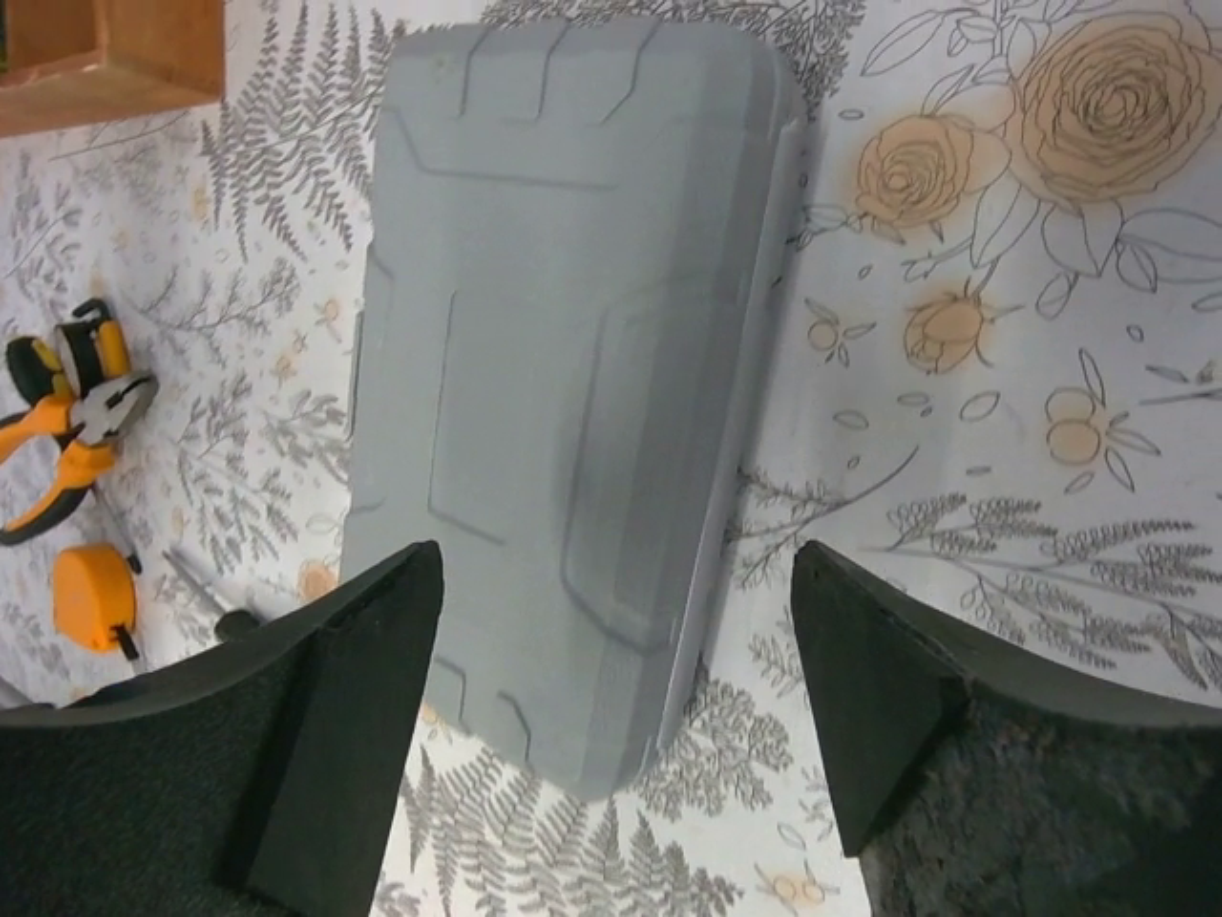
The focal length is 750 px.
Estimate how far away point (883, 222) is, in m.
0.185
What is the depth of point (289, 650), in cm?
8.9
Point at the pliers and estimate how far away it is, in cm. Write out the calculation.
Location: (86, 428)
Edge pixels: (46, 398), (90, 487)
Size in the image = √((90 − 46)² + (487 − 398)²) = 99 px
Physical size ≈ 5.1 cm
Distance = focal length × physical size / size in the image = 750 × 5.1 / 99 = 38.6 cm
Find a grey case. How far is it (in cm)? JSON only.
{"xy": [587, 186], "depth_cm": 17.5}
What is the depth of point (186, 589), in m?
0.393
